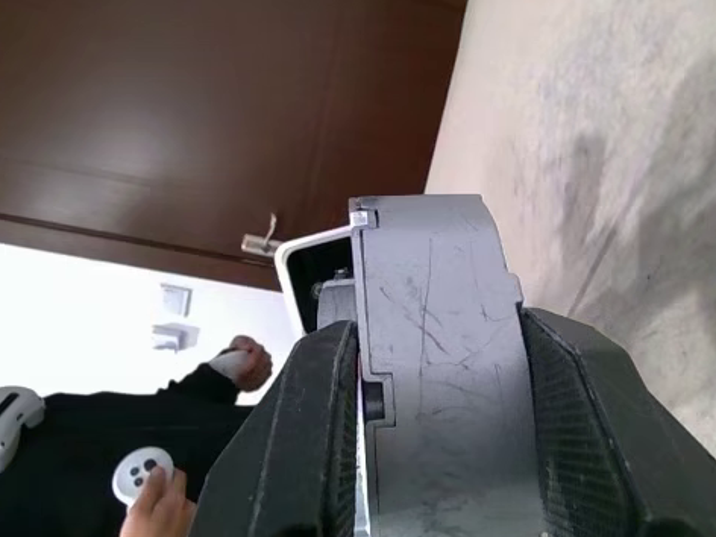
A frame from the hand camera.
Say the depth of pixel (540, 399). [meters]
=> The camera is 0.085 m from pixel (540, 399).
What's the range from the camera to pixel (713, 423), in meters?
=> Around 0.191 m.
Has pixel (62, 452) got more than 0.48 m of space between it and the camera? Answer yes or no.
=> Yes
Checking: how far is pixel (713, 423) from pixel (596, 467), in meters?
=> Somewhere around 0.157 m.
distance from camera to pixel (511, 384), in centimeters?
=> 8.8 cm.
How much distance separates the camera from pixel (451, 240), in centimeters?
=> About 10.3 cm from the camera.
